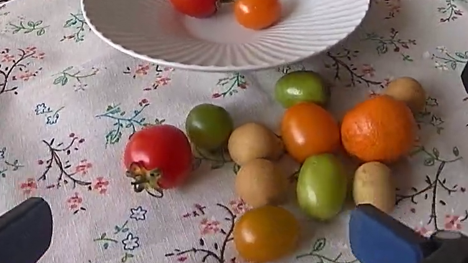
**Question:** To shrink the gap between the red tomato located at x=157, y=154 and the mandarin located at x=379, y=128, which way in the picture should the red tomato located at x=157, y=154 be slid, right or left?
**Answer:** right

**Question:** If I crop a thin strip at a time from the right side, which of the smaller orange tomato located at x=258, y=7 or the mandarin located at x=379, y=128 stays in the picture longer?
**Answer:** the smaller orange tomato

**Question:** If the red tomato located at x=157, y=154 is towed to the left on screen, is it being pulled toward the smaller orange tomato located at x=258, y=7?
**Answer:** no

